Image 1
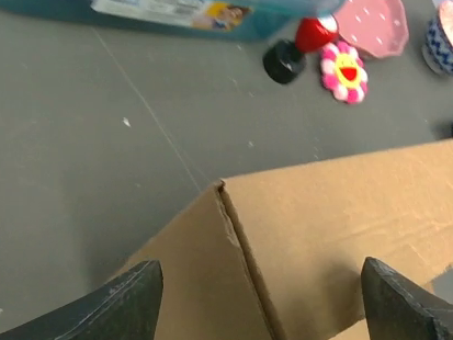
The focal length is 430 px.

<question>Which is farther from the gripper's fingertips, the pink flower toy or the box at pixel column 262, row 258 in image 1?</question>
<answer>the pink flower toy</answer>
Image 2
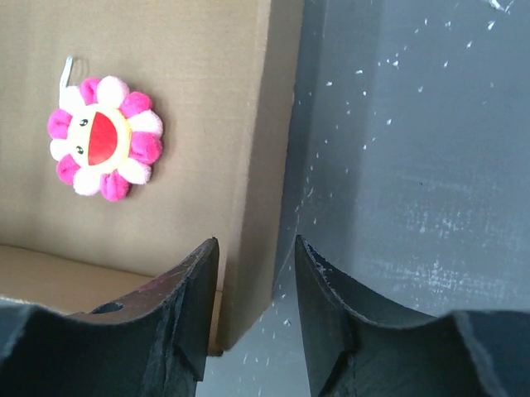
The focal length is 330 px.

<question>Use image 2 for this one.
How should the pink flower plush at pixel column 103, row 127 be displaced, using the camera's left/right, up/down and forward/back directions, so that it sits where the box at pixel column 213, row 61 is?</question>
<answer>0.061 m to the right, 0.039 m up, 0.004 m forward</answer>
